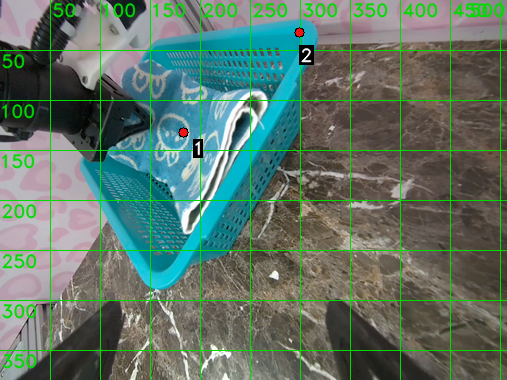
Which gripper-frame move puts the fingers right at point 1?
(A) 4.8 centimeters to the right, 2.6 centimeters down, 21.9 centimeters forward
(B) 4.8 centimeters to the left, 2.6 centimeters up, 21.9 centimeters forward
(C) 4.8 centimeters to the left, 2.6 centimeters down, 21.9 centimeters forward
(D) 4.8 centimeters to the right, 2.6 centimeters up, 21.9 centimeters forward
(B)
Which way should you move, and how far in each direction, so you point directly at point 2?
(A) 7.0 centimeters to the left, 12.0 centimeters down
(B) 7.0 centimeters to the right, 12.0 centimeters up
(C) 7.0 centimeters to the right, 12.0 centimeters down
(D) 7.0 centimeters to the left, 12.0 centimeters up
(B)
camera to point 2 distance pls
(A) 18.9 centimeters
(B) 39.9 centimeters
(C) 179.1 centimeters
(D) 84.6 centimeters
(A)
